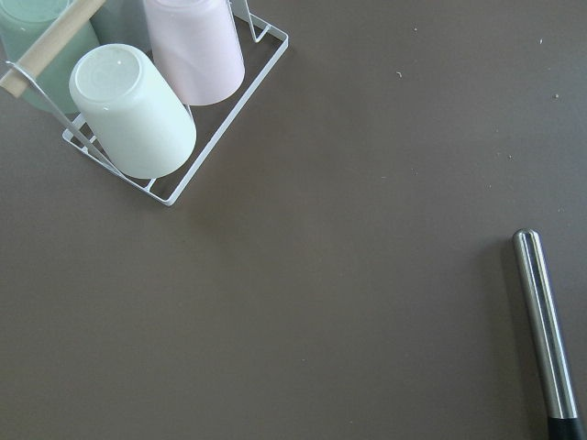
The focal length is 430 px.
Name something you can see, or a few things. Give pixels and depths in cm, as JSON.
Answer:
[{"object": "cup rack", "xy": [53, 49], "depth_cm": 27.5}]

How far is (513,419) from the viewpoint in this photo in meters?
0.39

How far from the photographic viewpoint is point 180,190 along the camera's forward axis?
432mm

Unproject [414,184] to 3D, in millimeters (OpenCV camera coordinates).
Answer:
(125, -39, 444)

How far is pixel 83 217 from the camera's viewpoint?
1.393ft

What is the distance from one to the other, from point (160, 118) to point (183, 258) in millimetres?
156

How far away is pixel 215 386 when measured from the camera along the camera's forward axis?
1.274 ft

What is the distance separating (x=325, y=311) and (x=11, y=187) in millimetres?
339

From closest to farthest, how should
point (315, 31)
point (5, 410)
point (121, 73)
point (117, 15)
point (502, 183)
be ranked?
point (121, 73) < point (117, 15) < point (5, 410) < point (502, 183) < point (315, 31)

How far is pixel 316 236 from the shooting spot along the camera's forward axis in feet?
1.40

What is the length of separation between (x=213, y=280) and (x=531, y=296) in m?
0.30

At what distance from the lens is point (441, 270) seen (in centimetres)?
42.2

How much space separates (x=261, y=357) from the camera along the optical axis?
0.40m

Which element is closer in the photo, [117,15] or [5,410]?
[117,15]

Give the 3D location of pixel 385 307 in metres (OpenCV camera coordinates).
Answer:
(0.088, 0.082, 0.411)

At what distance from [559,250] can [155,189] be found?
0.41m

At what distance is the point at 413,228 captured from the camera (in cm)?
43.2

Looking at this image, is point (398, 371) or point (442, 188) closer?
point (398, 371)
